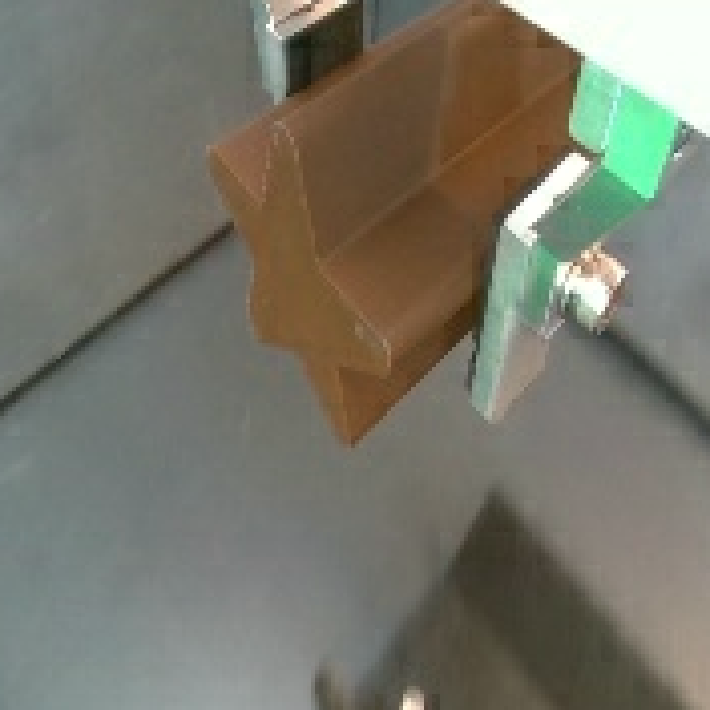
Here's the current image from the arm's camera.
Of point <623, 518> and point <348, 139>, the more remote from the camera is point <623, 518>.
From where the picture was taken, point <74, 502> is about 31 centimeters away.
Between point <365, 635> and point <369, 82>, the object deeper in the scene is point <365, 635>.
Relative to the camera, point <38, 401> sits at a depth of 34 centimeters.
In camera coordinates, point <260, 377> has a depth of 35 centimeters.
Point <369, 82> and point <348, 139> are 1 centimeter apart.
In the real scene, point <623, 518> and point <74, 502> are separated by 27 centimeters, point to point.
